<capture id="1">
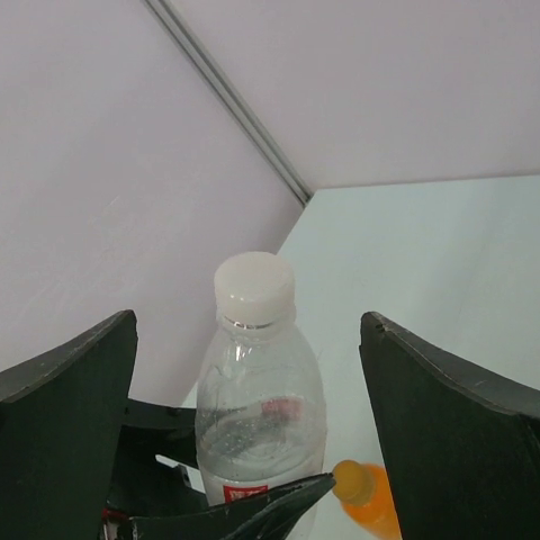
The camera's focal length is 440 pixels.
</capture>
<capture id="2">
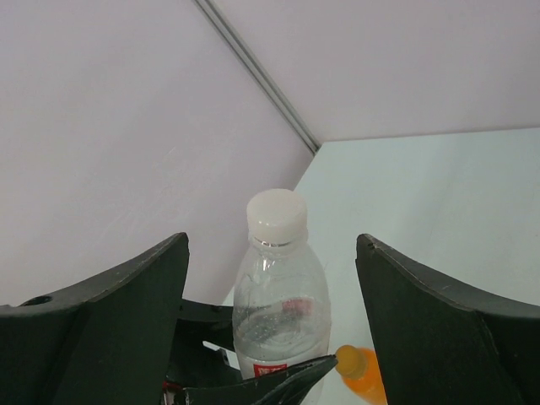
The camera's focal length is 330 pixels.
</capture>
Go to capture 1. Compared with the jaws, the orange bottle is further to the right in the image.
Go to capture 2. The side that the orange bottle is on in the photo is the right.
